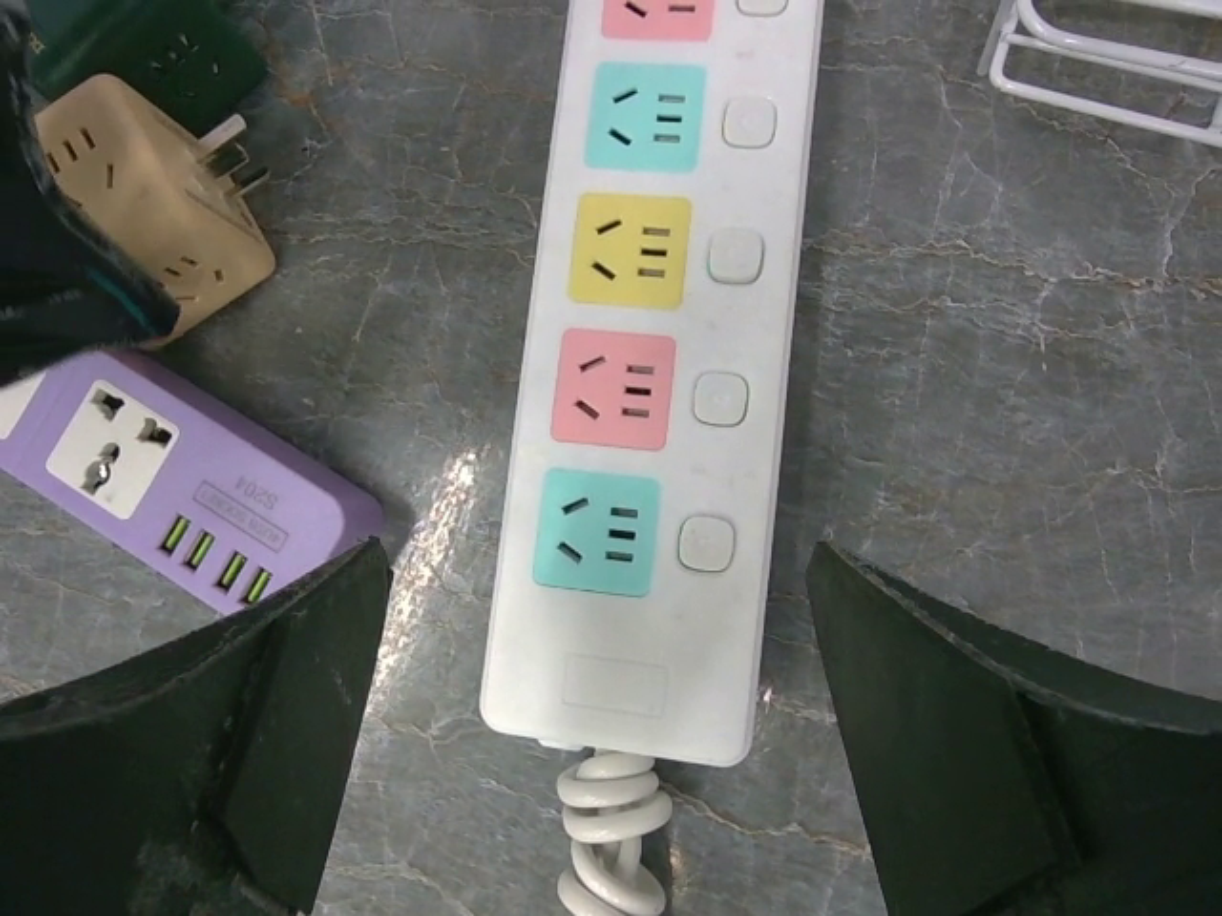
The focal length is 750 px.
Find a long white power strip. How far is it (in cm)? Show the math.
Pixel: (625, 630)
Edge pixels: (513, 438), (777, 465)
Size in the image = √((777 - 513)² + (465 - 438)²) = 265 px
True size ≈ 7.6 cm
Depth = focal length · true size / size in the image = 750 · 7.6 / 265 = 21.5 cm
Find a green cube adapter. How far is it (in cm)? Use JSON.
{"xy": [176, 48], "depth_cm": 23.9}
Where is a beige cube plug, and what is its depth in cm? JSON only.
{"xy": [159, 189], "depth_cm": 21.5}
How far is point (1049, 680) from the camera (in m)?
0.079
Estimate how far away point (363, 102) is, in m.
0.269
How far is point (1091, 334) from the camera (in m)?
0.232
